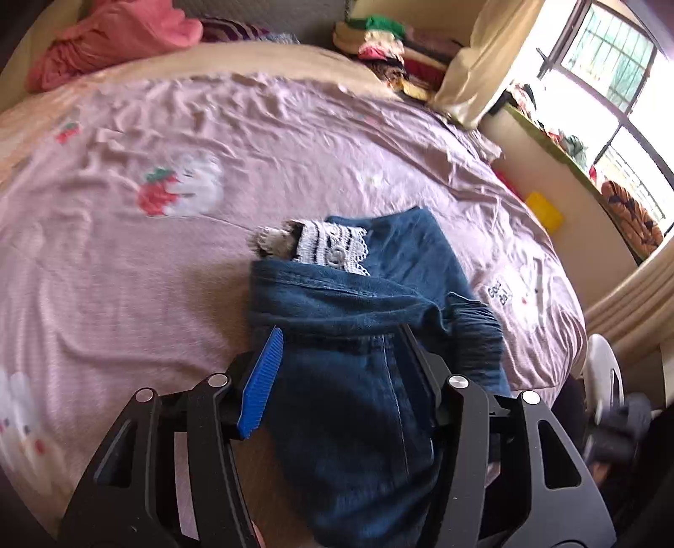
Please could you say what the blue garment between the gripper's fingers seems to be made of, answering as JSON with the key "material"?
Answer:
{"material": "denim"}
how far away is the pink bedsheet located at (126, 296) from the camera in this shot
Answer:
Approximately 13.9 cm.
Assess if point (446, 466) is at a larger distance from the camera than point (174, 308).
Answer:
No.
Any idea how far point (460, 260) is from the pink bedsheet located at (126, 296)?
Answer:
About 31.2 cm.
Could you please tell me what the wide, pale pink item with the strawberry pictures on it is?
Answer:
It is a bedsheet spread over a bed.
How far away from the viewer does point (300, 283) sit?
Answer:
About 14.6 cm from the camera.
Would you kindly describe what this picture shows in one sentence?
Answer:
A black two-fingered gripper is positioned at a blue denim garment with white lace trim on a bed with a pink sheet, with folded clothes behind it and a bright window to the right.
